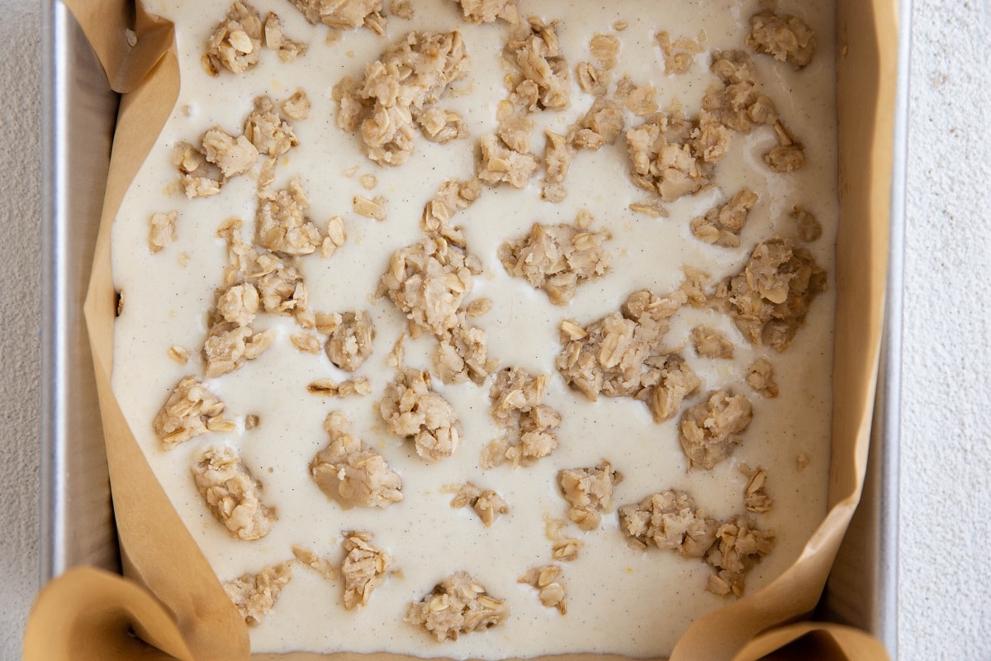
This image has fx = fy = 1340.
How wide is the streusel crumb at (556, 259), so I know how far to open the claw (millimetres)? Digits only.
28
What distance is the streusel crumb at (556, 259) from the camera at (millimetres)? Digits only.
345
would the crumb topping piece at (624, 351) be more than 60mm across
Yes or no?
no
